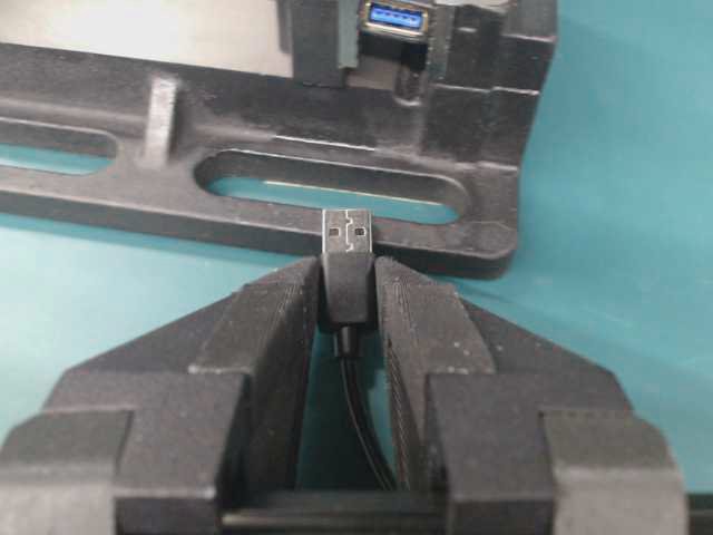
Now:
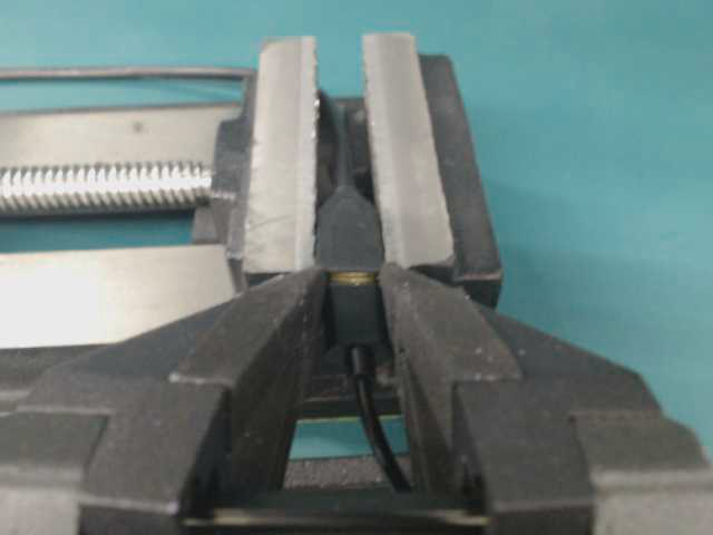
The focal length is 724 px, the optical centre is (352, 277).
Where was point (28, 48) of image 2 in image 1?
out of view
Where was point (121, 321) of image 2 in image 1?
[163, 45]
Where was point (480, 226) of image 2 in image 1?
[542, 0]
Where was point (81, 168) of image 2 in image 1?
out of view
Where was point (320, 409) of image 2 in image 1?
[345, 177]
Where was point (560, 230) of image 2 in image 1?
[635, 75]
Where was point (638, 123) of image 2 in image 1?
out of view
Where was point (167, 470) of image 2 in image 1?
on the gripper
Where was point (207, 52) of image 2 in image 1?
out of view
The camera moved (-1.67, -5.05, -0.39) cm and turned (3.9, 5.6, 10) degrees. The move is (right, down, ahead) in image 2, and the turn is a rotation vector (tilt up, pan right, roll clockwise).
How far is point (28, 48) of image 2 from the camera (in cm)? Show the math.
Same point in image 1: out of view, so can't triangulate
Estimated depth: about 36.4 cm
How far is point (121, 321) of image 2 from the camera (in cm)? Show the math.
Same point in image 1: (163, 45)
Lens distortion: small
Corrected for the turn = (163, 45) rotated by (-3.9, -5.6, -10) degrees = (55, 134)
Disparity in y = 134 - 321 = -187 px
Pixels from centre = 134 - 277 = -143 px
Depth = (focal length * move down - pixels from centre * move ahead) / disparity = (724 * (-5.05) - (-143) * (-0.39)) / (-187) = (-3656.2 - 55.77) / (-187) = -3711.97 / (-187) = 19.9 cm
